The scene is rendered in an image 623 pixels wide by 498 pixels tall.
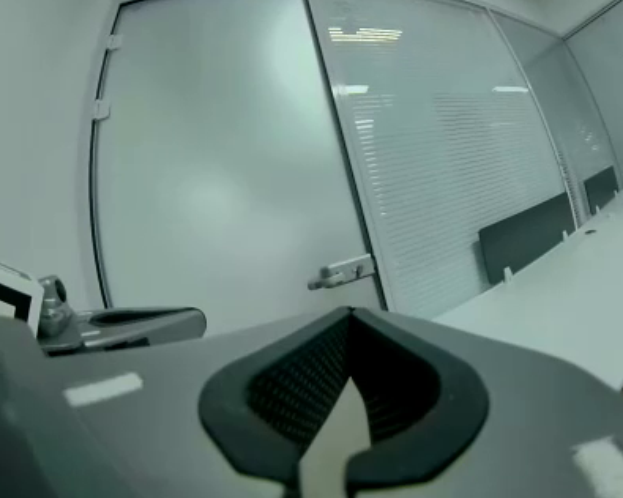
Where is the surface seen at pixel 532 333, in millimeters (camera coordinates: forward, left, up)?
(466, -549, -255)

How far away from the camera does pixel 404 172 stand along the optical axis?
2.491 ft

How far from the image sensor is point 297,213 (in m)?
0.727

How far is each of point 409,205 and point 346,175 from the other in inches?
9.76

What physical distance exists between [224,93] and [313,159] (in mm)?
382

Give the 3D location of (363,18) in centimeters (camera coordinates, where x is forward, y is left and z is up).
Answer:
(70.6, -19.3, 98.7)

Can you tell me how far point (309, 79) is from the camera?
703mm

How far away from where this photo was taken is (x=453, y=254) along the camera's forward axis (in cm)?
79.7

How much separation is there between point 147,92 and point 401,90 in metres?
0.949

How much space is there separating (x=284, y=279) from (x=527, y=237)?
38.94 inches

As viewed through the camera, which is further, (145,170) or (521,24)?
(521,24)

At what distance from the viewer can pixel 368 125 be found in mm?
735

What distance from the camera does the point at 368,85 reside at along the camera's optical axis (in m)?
0.727

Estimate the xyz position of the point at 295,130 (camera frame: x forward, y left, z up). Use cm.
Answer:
(71.1, 6.0, 38.2)

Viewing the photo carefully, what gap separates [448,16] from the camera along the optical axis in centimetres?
74.3

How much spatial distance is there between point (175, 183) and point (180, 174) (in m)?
0.032

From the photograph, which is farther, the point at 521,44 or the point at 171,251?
the point at 521,44

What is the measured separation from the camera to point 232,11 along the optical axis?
65.0 centimetres

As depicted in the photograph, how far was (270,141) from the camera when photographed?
0.705m

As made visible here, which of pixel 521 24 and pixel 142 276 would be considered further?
pixel 521 24

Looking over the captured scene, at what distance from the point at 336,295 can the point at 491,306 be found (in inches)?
20.67
